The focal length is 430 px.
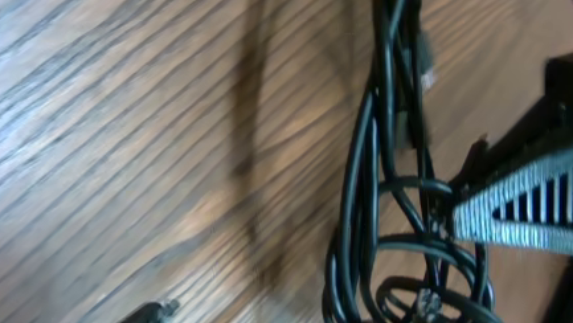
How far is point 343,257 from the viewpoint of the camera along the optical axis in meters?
0.164

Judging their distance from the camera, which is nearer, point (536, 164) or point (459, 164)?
point (536, 164)

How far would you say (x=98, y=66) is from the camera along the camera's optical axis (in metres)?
0.153

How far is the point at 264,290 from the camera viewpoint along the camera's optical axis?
203 mm

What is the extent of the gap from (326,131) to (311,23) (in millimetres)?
55

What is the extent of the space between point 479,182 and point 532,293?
14.05 inches

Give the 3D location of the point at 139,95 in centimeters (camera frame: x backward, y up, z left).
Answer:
(-16.2, 2.4, 5.5)

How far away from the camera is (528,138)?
15.3 cm

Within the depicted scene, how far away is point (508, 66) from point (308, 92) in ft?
0.801

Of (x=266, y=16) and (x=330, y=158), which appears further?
(x=330, y=158)

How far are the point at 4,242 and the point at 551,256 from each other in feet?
1.649

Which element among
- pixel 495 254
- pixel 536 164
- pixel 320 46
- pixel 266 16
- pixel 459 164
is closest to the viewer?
pixel 536 164

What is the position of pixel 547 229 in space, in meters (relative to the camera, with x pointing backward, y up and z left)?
(-0.149, -0.024, -0.092)

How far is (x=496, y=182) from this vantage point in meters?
0.145

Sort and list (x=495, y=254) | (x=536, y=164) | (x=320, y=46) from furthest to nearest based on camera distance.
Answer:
(x=495, y=254), (x=320, y=46), (x=536, y=164)

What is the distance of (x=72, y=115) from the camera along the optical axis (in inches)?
5.81

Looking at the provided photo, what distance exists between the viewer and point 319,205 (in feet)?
0.741

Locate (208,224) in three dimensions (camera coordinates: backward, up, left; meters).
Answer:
(-0.183, -0.027, 0.033)

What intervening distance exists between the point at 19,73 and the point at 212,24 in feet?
0.248

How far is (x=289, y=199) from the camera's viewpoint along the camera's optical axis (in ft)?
0.695

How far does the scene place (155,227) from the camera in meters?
0.168

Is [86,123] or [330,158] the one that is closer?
[86,123]

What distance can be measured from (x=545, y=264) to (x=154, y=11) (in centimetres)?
46.6
